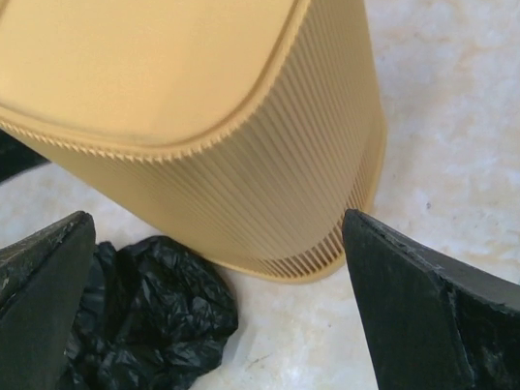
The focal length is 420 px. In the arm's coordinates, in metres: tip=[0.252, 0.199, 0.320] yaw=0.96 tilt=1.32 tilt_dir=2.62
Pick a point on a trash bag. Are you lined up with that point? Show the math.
Trash bag: pixel (155, 319)
Going straight down, the gripper lands at: (321, 307)
Gap right in the image ≈ -0.159 m
Gap up in the image ≈ -0.011 m
Image right, in the arm's axes = (cos(yaw), sin(yaw)) = (cos(0.96), sin(0.96)) = (0.574, 0.819)
Image up, in the arm's axes = (-sin(yaw), cos(yaw)) = (-0.819, 0.574)
Move = gap right × image right + gap up × image up = -0.159 × (0.574, 0.819) + (-0.011) × (-0.819, 0.574) = (-0.082, -0.137) m
New position = tip + move = (0.252, 0.199) + (-0.082, -0.137) = (0.170, 0.062) m
Distance to move = √((-0.082)² + (-0.137)²) = 0.160 m
Lined up (within 0.02 m)? 0.160 ≥ 0.02, so no
